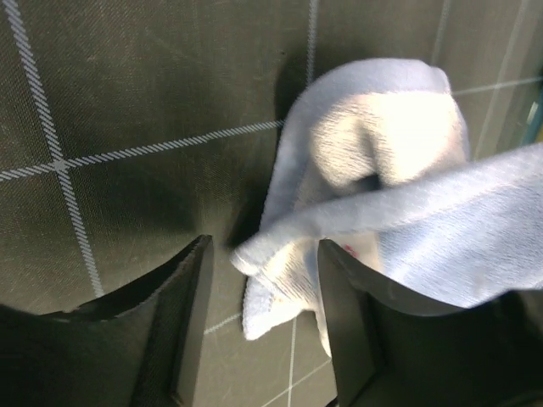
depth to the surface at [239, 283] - 18cm.
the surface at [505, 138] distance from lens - 33cm.
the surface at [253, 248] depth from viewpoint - 16cm.
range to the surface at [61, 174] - 11cm.
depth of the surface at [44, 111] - 10cm.
